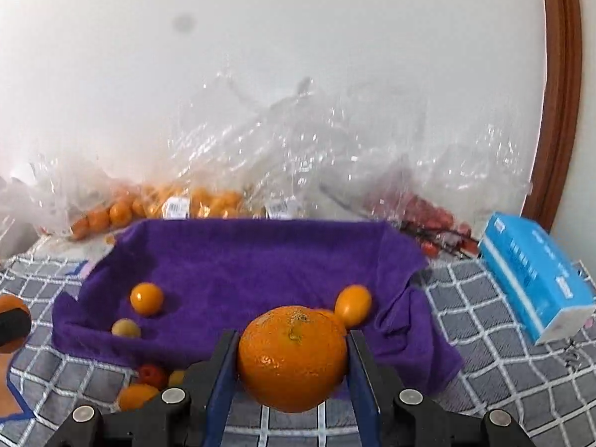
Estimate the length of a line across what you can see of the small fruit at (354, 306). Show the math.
True size: about 3.3 cm
Edge pixels: (342, 290), (365, 319)
Apparent size = sqrt((365 - 342)^2 + (319 - 290)^2) = 37 px
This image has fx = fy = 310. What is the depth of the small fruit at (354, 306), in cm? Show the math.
Distance = focal length * true size / apparent size = 310 * 3.3 / 37 = 27.6 cm
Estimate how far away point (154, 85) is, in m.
0.420
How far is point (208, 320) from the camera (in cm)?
28.6
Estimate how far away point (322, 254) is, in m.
0.368
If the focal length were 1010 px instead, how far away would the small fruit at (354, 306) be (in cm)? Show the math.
Distance = focal length * true size / apparent size = 1010 * 3.3 / 37 = 90.1 cm
